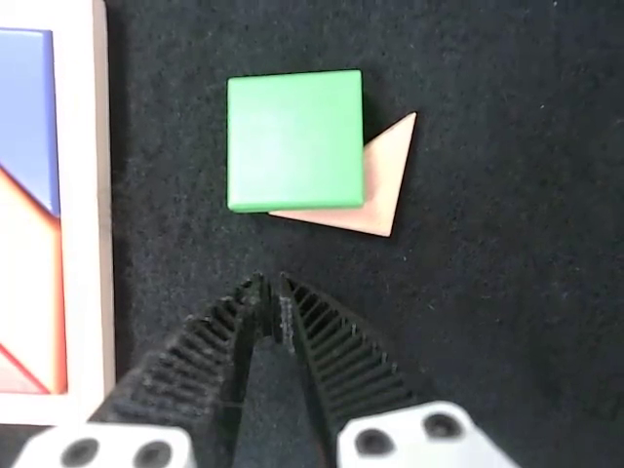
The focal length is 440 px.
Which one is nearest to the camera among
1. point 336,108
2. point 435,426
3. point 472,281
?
point 435,426

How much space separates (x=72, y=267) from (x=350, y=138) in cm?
8.5

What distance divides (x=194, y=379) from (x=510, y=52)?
0.118 metres

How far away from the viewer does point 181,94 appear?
12.3 centimetres

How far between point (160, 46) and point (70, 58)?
2.3 centimetres

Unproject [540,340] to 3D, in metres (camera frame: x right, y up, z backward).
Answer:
(0.073, -0.035, -0.139)

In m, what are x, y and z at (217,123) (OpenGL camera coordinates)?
(-0.025, 0.029, -0.125)

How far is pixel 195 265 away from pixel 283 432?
0.198 feet

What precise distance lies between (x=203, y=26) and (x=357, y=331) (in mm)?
90

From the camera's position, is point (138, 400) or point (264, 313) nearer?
point (138, 400)

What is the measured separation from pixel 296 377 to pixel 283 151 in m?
0.071

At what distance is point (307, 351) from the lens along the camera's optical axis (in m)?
0.100

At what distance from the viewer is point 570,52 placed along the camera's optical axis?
12.6 cm

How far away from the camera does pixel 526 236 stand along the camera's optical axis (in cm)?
13.3

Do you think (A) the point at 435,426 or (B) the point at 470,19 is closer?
(A) the point at 435,426

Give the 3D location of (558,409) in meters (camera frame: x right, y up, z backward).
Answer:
(0.081, -0.058, -0.143)

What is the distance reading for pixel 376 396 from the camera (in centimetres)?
8.7

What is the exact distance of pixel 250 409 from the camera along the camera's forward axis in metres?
0.139

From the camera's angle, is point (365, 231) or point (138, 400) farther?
point (365, 231)

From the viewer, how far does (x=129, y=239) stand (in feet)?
0.424

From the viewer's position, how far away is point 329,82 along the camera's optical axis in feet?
0.369

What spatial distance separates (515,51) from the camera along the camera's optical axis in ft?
0.410

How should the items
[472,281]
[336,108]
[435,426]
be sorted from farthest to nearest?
1. [472,281]
2. [336,108]
3. [435,426]
